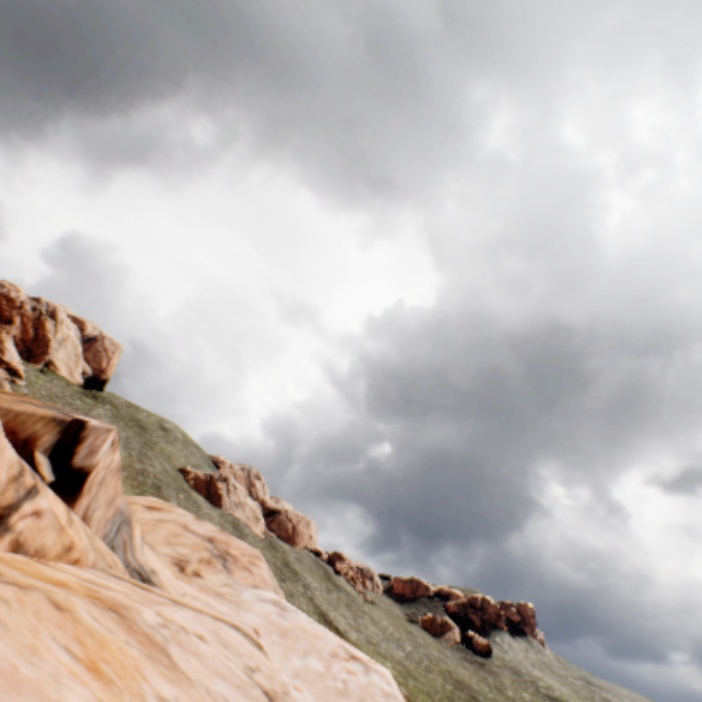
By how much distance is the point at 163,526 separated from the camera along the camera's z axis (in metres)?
25.0

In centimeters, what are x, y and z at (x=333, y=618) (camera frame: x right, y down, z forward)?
(-198, 3555, 7137)

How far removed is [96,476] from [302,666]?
11044 mm

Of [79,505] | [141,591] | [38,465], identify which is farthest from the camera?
[79,505]

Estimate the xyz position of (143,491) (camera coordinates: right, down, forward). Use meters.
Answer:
(-27.80, 19.42, 75.49)

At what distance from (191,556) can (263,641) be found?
18.3 ft

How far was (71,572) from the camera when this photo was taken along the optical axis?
808 centimetres

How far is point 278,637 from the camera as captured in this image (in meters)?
19.9

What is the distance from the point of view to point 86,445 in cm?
1212

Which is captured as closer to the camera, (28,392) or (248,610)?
(248,610)

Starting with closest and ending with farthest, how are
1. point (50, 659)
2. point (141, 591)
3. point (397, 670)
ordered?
point (50, 659)
point (141, 591)
point (397, 670)

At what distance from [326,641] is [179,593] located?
20.3 ft

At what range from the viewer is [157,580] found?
55.6 ft

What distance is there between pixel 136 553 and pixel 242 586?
693cm

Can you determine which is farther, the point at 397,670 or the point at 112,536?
the point at 397,670

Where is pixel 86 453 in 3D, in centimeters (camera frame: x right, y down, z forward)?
(-565, 228, 1212)

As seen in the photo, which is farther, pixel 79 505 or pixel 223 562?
pixel 223 562

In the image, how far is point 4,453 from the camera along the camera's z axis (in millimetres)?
7532

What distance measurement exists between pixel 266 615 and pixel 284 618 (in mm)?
791

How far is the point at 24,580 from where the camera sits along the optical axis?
6100 mm

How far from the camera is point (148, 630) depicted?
22.4ft

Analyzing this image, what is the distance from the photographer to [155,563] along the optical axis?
18.9m

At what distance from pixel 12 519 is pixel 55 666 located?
3581 mm
